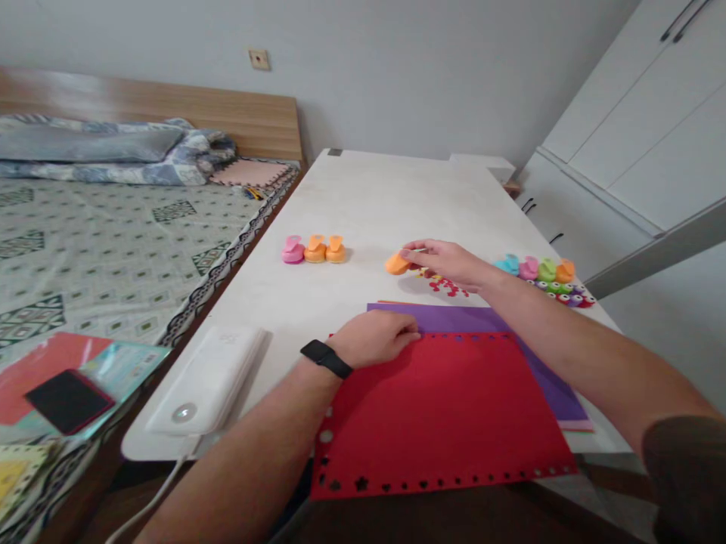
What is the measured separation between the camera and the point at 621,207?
0.825 meters

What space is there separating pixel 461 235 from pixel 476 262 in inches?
12.03

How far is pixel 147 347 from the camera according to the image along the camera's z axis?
0.672m

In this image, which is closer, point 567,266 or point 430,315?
point 430,315

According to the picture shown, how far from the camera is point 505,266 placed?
1.501 feet

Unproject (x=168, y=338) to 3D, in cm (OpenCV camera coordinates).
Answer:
(-50.4, 23.2, 69.0)

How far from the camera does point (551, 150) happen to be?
120.8 centimetres

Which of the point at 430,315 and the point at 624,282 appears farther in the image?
the point at 624,282

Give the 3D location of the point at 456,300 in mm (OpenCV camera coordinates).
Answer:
(178, 70, 428)

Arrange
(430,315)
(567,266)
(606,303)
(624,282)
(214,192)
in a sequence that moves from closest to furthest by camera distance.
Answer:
(430,315)
(567,266)
(606,303)
(624,282)
(214,192)

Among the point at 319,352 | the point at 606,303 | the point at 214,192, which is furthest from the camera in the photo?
the point at 214,192

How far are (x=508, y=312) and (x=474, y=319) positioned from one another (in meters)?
0.121

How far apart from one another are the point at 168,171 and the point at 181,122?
0.480 m

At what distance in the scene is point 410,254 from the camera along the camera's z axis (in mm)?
341

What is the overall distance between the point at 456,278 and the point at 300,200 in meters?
0.520

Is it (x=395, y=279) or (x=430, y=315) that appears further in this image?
(x=395, y=279)

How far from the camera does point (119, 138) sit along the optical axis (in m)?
1.284

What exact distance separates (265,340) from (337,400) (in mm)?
148

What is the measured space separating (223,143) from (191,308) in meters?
1.358

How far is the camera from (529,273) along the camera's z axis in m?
0.450

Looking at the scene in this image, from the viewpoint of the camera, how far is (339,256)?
48.5cm

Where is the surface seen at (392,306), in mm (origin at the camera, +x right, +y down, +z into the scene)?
(54, 81, 419)

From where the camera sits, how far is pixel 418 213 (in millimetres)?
631
